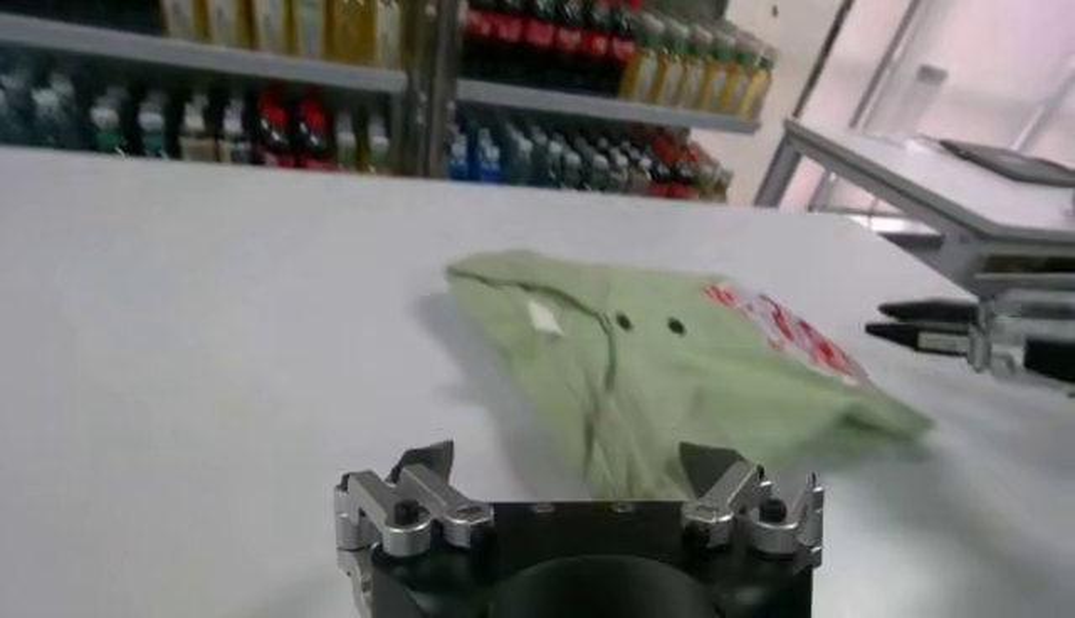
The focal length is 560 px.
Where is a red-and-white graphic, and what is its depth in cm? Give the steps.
Location: (793, 338)
Edge pixels: (712, 283), (863, 384)
Apparent size = √((863 - 712)² + (384 - 283)²) = 182 px
Actual size ≈ 14.0 cm
Distance = focal length · actual size / apparent size = 560 · 14.0 / 182 = 43.1 cm
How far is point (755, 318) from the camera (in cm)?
45.9
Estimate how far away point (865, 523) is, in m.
0.34
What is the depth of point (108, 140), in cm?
104.3
